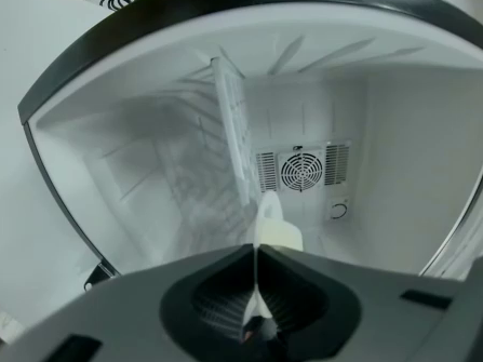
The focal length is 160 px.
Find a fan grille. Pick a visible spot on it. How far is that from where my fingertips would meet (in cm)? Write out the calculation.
Where the fingertips would meet: pixel (267, 240), depth: about 11.0 cm
Fan grille: pixel (303, 172), depth: about 29.9 cm
Ahead = object depth - fingertip depth = 29.9 - 11.0 = 18.9 cm
Right of the fingertips: about 7.9 cm
Down from the fingertips: about -4.0 cm
Straight-line distance = sqrt(ahead^2 + right^2 + down^2) = sqrt(18.9^2 + 7.9^2 + (-4.0)^2) = 20.9 cm
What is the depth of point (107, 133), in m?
0.153
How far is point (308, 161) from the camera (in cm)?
29.2
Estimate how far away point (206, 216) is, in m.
0.363
